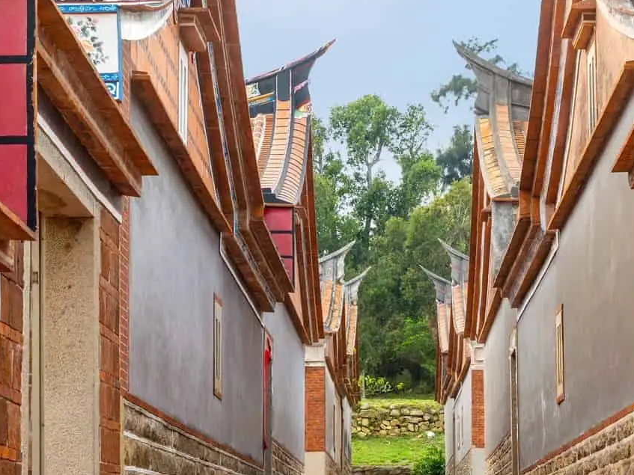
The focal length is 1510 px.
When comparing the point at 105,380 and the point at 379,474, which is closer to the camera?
the point at 105,380

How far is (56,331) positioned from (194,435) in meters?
3.99

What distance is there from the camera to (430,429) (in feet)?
152

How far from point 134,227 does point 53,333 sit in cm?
137

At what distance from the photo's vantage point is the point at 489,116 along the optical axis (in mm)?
22085

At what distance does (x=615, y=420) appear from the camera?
32.0ft

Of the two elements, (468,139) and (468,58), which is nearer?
(468,58)

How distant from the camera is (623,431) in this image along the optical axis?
9348 millimetres

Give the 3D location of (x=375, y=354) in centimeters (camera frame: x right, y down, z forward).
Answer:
(201, 402, 5185)

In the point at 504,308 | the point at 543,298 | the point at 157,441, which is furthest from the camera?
the point at 504,308

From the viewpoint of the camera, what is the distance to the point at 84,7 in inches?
374

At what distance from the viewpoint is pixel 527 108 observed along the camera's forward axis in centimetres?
2201

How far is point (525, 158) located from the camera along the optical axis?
14914 mm

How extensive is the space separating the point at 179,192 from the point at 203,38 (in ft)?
4.72

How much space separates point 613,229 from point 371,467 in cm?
2832

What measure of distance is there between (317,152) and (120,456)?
181 feet

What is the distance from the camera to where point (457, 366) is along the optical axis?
32664 millimetres

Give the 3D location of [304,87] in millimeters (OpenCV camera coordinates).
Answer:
(-193, -2325, 23411)

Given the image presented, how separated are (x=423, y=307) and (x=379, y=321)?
1584mm

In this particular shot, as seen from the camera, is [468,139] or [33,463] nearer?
[33,463]

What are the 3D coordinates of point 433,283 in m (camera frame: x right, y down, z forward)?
(3.79, 1.49, 49.26)

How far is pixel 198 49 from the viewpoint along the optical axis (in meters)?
11.8

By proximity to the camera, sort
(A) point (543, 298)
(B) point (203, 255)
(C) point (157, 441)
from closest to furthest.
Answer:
1. (C) point (157, 441)
2. (B) point (203, 255)
3. (A) point (543, 298)
